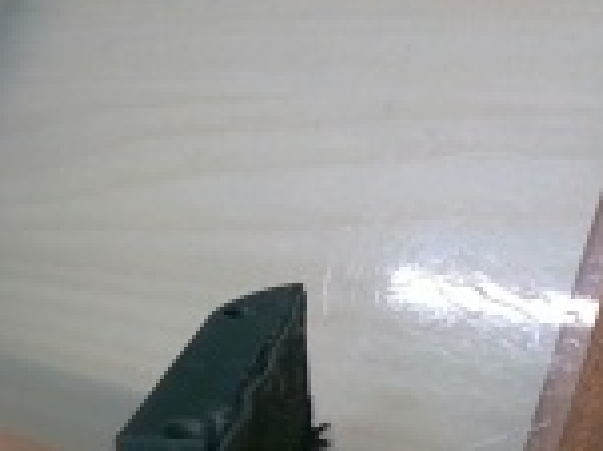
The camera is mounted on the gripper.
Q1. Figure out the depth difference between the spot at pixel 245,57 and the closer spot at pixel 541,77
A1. 5.2 centimetres

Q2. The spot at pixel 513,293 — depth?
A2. 15.1 centimetres

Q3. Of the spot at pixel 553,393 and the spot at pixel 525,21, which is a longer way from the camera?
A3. the spot at pixel 525,21

